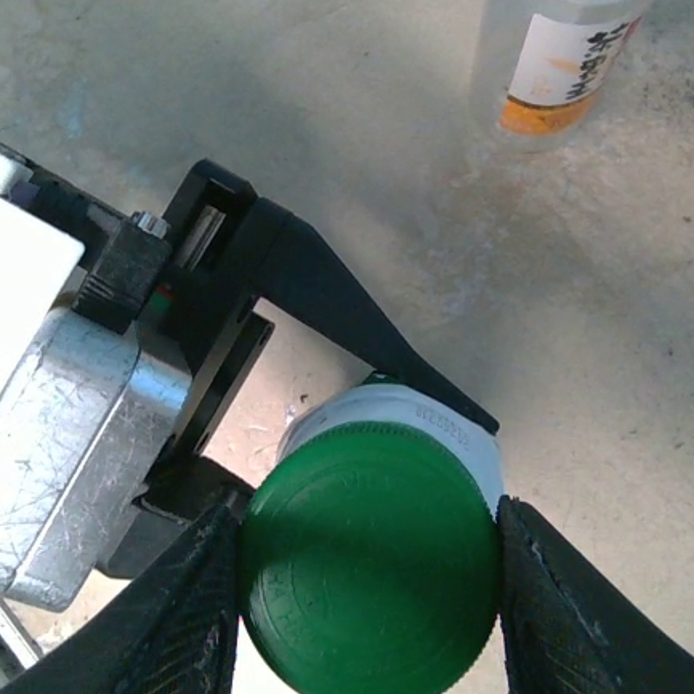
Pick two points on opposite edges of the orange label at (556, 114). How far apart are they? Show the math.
True size ≈ 3.8 cm
Edges: (502, 116), (587, 113)
Size in the image = √((587 - 502)² + (116 - 113)²) = 85 px
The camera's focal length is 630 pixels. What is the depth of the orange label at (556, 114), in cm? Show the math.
Distance = focal length · true size / size in the image = 630 · 3.8 / 85 = 28.2 cm
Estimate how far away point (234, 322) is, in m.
0.156
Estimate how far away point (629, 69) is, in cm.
31.2
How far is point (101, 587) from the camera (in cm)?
29.5
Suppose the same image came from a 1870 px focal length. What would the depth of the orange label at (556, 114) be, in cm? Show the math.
Distance = focal length · true size / size in the image = 1870 · 3.8 / 85 = 83.6 cm
